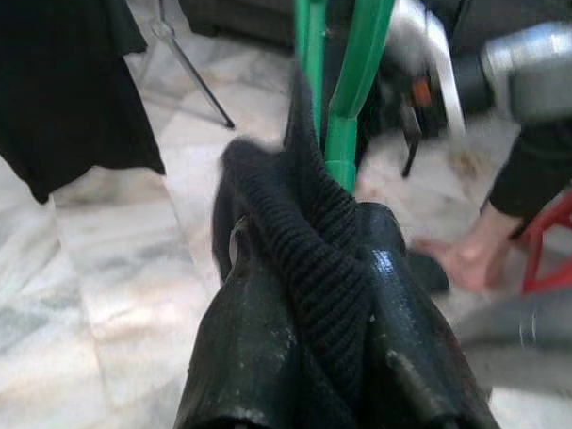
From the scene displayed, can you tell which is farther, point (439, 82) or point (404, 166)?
point (404, 166)

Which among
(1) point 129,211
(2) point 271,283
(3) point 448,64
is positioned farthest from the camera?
(1) point 129,211

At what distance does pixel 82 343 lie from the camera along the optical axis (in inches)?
32.50

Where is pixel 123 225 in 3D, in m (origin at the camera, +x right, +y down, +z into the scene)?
(-0.441, 0.031, 1.019)

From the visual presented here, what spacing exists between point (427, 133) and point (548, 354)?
200 mm

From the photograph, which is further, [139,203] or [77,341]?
[139,203]

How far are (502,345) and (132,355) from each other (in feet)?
2.414

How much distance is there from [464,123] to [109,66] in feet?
2.381

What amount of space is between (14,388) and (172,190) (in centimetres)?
59.1

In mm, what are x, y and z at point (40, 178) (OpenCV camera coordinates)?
(-622, -91, 943)

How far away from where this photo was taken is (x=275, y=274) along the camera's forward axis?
63mm

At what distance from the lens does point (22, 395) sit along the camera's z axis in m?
0.756

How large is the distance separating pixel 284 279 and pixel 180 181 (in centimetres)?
111.8

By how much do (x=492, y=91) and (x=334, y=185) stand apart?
27.1 cm

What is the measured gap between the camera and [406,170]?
117.4 centimetres

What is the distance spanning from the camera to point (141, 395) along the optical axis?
770 mm

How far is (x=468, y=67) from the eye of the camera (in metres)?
0.276

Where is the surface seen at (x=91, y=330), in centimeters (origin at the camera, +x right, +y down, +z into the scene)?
(-43.9, 26.2, 84.4)

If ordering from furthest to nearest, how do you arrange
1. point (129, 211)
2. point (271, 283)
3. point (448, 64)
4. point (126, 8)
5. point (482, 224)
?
point (129, 211) > point (482, 224) > point (126, 8) > point (448, 64) > point (271, 283)

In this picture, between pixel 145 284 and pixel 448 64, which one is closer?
pixel 448 64

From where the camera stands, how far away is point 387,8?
0.074 m

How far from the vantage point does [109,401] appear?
0.760 m

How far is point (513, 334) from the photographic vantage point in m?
0.333
